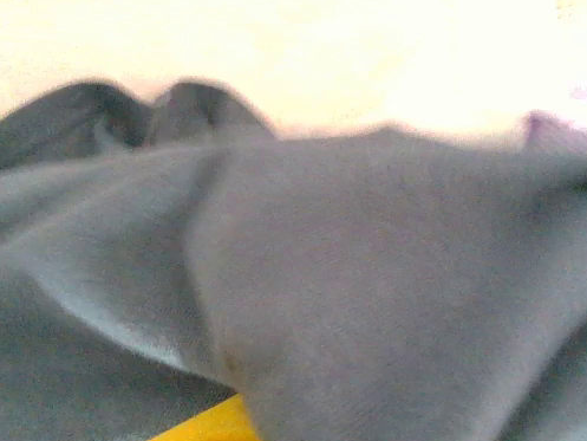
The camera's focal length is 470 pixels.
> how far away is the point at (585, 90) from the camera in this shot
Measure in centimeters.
about 57.5 cm
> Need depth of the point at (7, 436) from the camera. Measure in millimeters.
about 148 mm
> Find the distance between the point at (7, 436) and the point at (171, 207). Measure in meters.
about 0.093 m
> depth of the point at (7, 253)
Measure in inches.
about 5.8 in
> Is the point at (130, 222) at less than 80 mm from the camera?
no
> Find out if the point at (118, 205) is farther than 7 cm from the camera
yes
